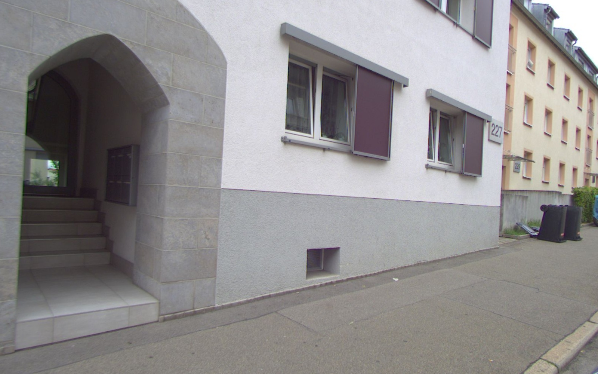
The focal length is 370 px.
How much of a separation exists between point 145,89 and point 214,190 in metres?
1.23

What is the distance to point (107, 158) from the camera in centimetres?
527

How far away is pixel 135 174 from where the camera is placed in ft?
14.5

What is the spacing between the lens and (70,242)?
17.2ft

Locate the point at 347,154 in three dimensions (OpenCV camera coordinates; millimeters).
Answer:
(712, -459, 5504)

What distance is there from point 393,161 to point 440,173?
1534 mm

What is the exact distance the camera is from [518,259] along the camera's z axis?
758 centimetres

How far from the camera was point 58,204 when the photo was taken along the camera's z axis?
586 centimetres

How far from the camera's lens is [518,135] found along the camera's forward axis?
57.7 feet

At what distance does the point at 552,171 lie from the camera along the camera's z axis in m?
21.1

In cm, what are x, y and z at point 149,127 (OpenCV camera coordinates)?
(-165, -63, 411)

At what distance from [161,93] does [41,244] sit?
9.74 feet

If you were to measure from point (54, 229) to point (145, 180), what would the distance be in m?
2.28

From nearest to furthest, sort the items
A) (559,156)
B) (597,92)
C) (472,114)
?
1. (472,114)
2. (559,156)
3. (597,92)

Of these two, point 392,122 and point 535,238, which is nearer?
point 392,122

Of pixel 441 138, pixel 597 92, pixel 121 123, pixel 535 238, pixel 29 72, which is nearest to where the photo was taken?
pixel 29 72

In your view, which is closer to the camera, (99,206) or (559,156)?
(99,206)

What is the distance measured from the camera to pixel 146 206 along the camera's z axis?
13.3 feet

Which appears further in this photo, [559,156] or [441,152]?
[559,156]

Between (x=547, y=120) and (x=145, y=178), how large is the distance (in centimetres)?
2279

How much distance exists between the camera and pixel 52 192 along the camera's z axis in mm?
6970

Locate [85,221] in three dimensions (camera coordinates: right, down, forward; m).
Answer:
(-3.38, 0.52, 5.86)

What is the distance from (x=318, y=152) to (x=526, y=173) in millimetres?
17213
